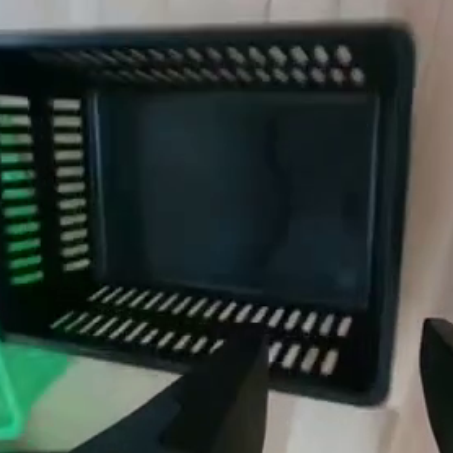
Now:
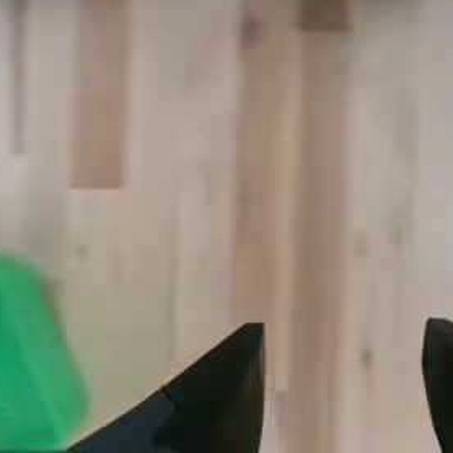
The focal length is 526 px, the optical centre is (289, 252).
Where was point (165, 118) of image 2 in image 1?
out of view
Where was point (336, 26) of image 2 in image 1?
out of view
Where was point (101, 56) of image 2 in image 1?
out of view
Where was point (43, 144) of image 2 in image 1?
out of view
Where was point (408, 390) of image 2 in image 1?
out of view
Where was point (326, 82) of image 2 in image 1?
out of view
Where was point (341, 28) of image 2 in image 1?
out of view
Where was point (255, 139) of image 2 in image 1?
out of view
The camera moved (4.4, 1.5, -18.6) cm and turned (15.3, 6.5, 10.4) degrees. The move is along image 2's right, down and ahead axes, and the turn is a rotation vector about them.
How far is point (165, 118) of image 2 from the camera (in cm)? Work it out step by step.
Match in image 1: out of view, so can't triangulate
Depth by eye ~ 40.6 cm
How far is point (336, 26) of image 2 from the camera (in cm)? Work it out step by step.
Match in image 1: out of view, so can't triangulate
Depth by eye ~ 38.2 cm
